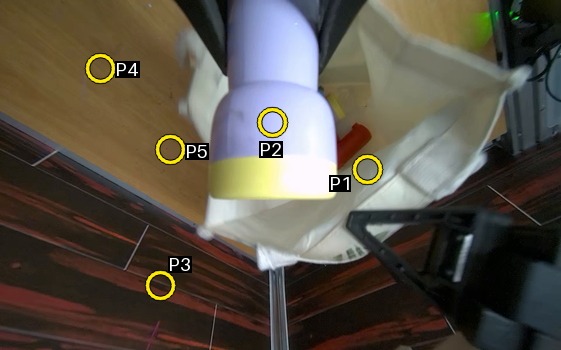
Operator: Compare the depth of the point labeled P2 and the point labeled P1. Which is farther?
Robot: The point labeled P1 is deeper.
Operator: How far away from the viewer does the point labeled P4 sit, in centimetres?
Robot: Roughly 32.0 cm.
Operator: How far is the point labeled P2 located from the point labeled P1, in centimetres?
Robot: About 15.7 cm apart.
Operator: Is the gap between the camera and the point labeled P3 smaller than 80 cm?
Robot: Yes.
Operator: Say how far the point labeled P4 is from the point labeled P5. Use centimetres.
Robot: Around 15.7 cm, point to point.
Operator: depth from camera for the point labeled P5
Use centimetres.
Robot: It's about 40.8 cm away.
